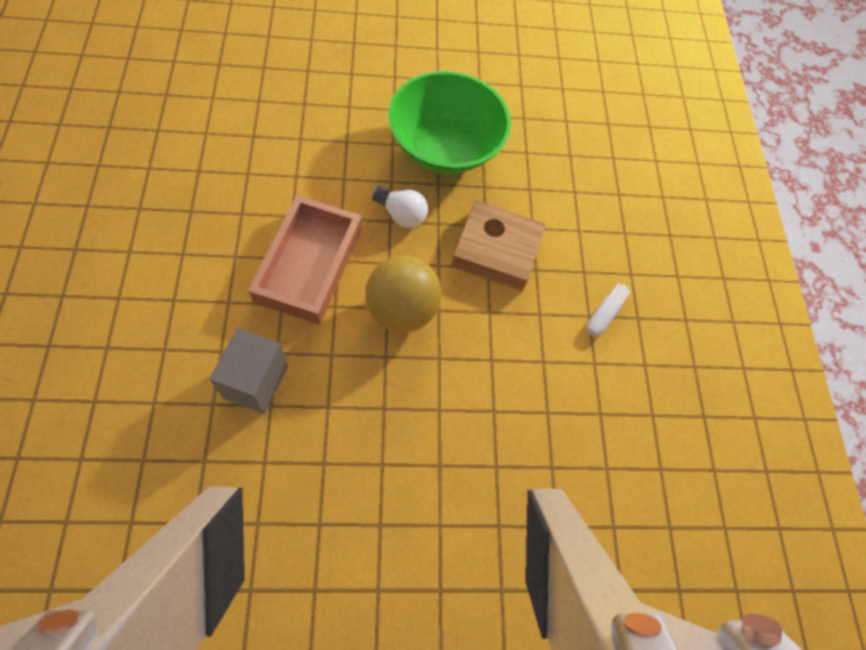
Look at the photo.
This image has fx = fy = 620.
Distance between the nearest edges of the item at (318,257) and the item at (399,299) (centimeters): 2.7
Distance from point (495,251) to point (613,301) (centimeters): 10.2
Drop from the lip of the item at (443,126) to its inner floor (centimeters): 3.3
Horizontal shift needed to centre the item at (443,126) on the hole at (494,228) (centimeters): 10.0
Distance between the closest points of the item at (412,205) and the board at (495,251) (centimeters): 3.3
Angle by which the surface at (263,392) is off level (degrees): 89
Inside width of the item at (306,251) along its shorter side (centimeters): 4.4
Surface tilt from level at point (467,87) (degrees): 66
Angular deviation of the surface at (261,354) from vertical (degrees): 90
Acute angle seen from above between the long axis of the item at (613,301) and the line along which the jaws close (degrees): 53
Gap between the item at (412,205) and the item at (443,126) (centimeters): 2.3
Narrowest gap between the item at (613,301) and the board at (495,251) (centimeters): 5.7
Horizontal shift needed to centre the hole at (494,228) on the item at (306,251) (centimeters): 15.1
